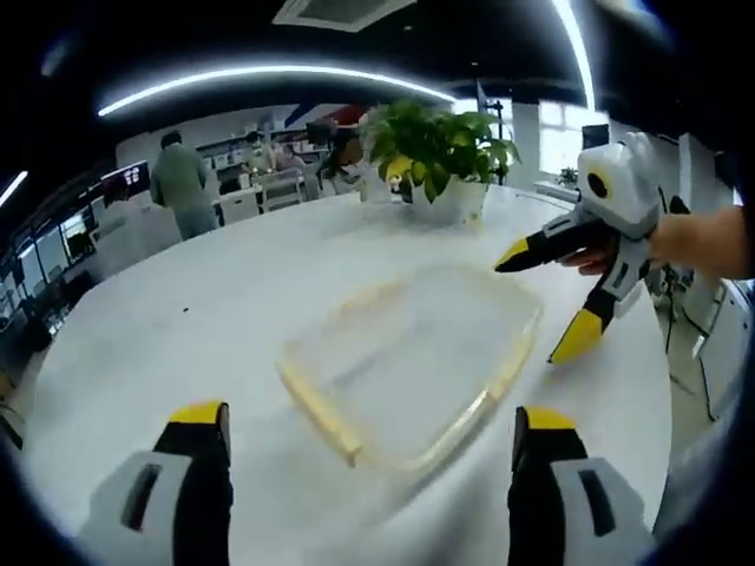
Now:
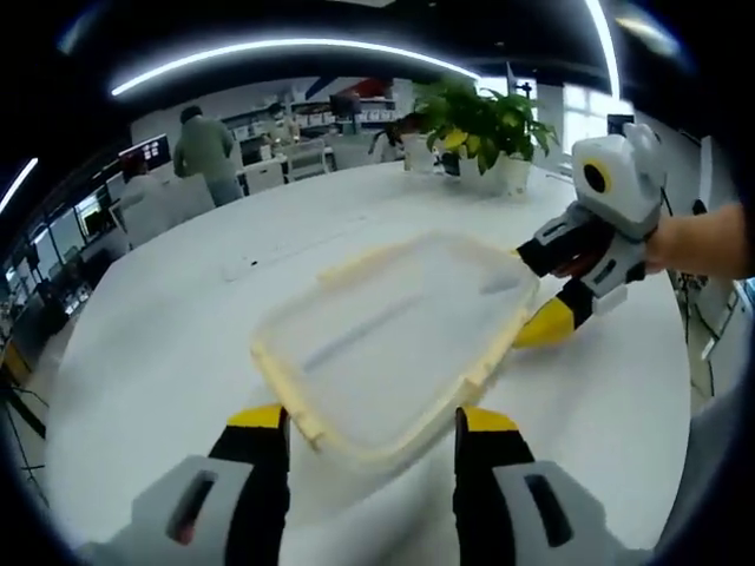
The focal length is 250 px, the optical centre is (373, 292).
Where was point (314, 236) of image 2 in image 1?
[245, 281]
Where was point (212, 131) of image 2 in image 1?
[188, 160]
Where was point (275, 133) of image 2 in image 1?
[252, 162]
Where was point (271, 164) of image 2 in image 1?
[246, 194]
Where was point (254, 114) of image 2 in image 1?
[234, 142]
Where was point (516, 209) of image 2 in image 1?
[472, 236]
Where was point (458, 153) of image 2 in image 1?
[408, 181]
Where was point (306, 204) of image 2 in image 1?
[253, 243]
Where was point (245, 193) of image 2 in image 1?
[221, 224]
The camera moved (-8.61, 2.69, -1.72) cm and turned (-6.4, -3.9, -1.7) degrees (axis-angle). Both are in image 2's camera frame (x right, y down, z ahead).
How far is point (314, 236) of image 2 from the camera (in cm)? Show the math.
Same point in image 1: (245, 281)
Lens distortion: too large to triangulate
Estimated depth ≈ 40.1 cm
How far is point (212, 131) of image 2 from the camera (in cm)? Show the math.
Same point in image 1: (188, 160)
Lens distortion: too large to triangulate
Estimated depth ≈ 144.5 cm
